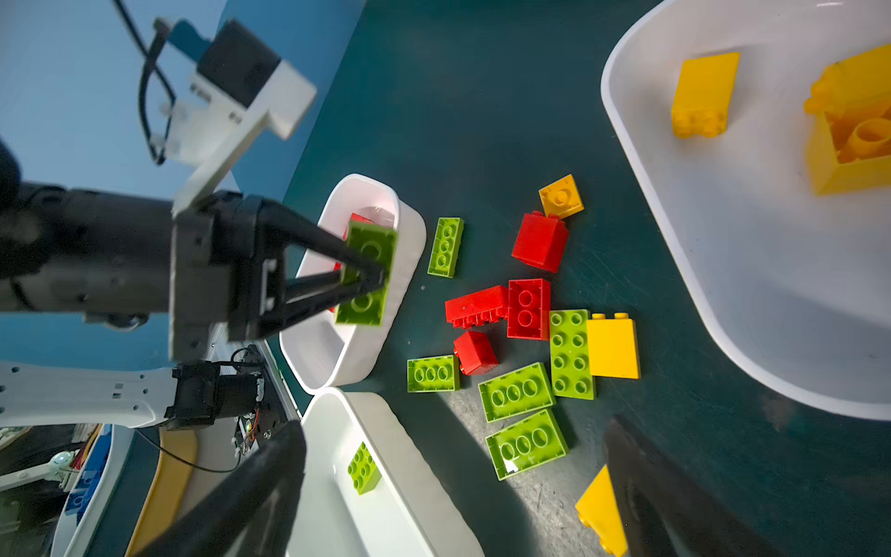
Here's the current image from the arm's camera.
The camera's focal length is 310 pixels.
[request] Which direction, right or left as seen in the image, should the lime green lego at (515, 393) be nudged to get it farther from the yellow lego at (703, 93)?
[reply] Left.
[request] A mislabeled point sits on the yellow brick at (561, 202) although it was supposed to mark the yellow lego at (703, 93). Is the mistake an offset to the left or right?
[reply] Left.
[request] Cropping in from just one edge, from which edge, bottom or top, would the lime green lego at (515, 393) survive longer than the yellow lego at (703, 93)?
[reply] Top.
[request] When a scanner sweeps this picture from top to bottom, does it reach the yellow brick at (561, 202) earlier than the yellow lego at (703, 93)?
[reply] No.
